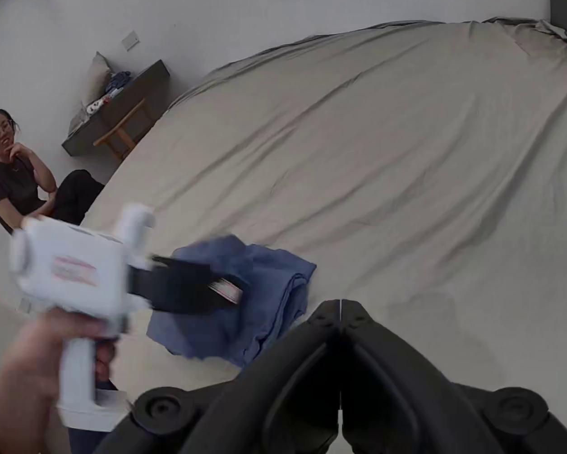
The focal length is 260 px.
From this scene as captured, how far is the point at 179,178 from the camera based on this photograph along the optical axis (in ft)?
2.181

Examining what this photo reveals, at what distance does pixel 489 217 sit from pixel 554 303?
149 mm

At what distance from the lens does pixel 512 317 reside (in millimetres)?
200

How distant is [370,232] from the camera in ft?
1.132

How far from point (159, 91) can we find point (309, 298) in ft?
5.985

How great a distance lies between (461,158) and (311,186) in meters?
0.265

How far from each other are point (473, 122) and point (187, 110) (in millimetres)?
1115

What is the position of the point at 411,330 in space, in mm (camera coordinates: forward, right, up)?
(255, 140, -123)

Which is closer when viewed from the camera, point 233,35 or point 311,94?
point 311,94

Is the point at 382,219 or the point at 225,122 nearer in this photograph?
the point at 382,219

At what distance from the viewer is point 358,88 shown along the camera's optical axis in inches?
22.95

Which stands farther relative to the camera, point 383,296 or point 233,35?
point 233,35

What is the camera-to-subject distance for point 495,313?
213mm

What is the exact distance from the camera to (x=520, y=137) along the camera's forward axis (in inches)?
11.69

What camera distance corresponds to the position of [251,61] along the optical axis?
1.166 metres

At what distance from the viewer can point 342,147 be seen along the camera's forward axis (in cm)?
47.0

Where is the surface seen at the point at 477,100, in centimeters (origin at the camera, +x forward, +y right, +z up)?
(38.9, 40.6, 26.7)

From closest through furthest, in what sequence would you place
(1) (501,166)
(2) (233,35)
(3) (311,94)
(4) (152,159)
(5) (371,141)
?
(1) (501,166)
(5) (371,141)
(3) (311,94)
(4) (152,159)
(2) (233,35)

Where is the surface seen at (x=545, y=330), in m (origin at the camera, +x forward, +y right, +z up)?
(0.169, 0.282, -0.133)

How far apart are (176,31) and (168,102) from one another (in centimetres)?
60.7

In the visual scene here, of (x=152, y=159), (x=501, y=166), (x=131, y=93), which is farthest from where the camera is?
(x=131, y=93)

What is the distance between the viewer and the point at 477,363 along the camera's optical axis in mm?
199

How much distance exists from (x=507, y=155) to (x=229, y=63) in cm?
150.9
